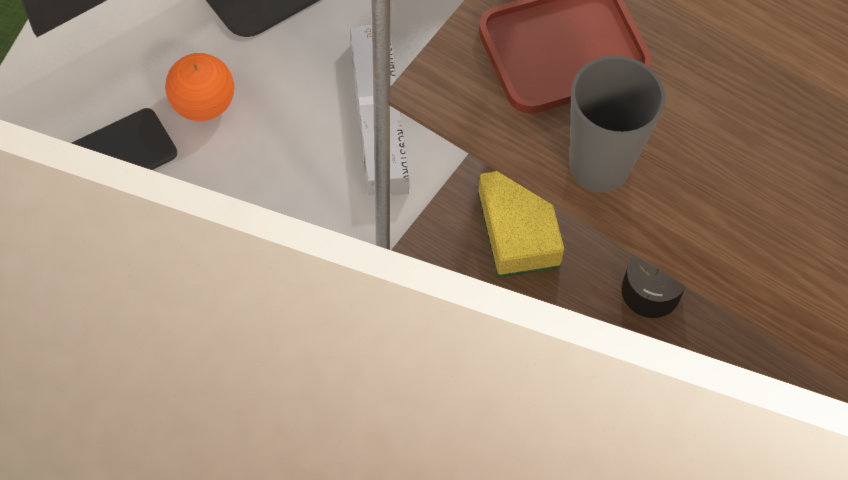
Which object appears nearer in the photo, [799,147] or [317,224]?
[799,147]

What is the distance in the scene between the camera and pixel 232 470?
1377 millimetres

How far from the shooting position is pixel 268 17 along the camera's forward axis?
1578mm

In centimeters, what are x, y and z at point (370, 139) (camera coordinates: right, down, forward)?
(-5.5, -10.4, 147.9)

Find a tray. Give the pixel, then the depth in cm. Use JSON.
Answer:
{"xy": [554, 45], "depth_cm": 120.2}

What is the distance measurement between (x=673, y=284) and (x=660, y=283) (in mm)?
13

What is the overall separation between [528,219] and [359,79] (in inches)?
9.57

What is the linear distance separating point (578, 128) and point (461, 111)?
5.38 inches

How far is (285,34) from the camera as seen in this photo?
1.58 metres

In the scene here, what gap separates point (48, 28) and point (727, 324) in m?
0.76

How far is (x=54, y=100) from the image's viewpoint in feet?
5.03

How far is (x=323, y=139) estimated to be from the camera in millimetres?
1520

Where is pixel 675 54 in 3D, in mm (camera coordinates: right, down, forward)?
(212, -156, 1204)

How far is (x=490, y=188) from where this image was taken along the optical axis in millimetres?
1444

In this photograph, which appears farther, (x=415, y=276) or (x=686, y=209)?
(x=686, y=209)

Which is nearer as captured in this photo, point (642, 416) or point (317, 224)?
point (642, 416)

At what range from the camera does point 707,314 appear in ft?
4.69

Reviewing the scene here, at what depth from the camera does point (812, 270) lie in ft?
3.66
